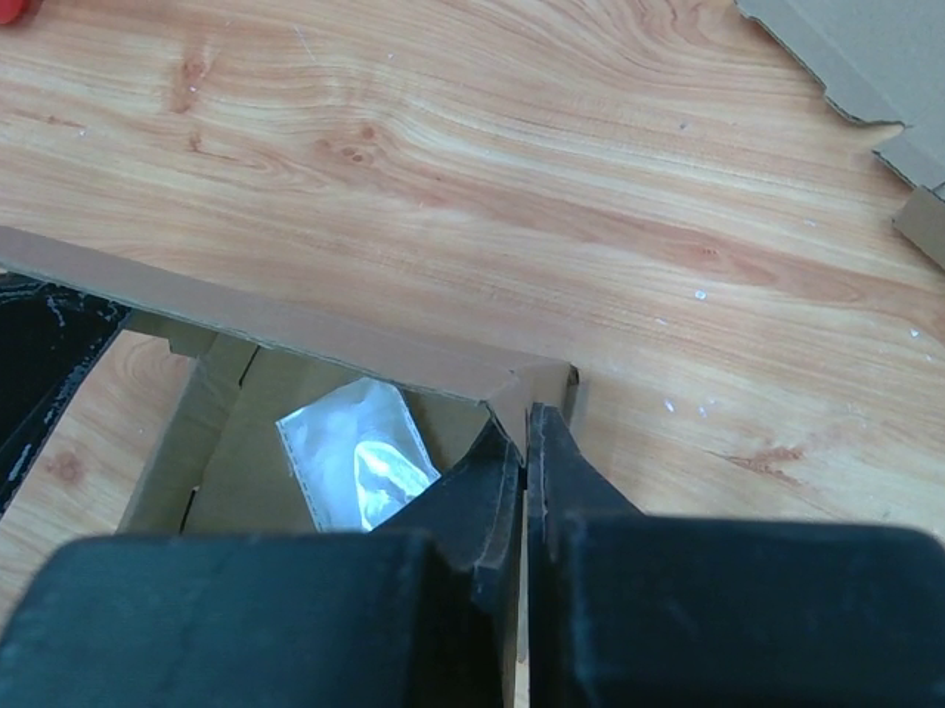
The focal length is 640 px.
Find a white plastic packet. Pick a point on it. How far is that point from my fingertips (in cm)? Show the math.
Where the fingertips would meet: pixel (498, 427), depth: about 14.9 cm
White plastic packet: pixel (353, 443), depth: about 22.5 cm
Ahead = object depth - fingertip depth = 22.5 - 14.9 = 7.6 cm
Right of the fingertips: about -5.5 cm
Down from the fingertips: about 1.5 cm
Straight-line distance = sqrt(ahead^2 + right^2 + down^2) = sqrt(7.6^2 + (-5.5)^2 + 1.5^2) = 9.5 cm
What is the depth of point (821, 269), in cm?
21.4
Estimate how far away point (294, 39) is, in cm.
27.0
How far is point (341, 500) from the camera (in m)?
0.222
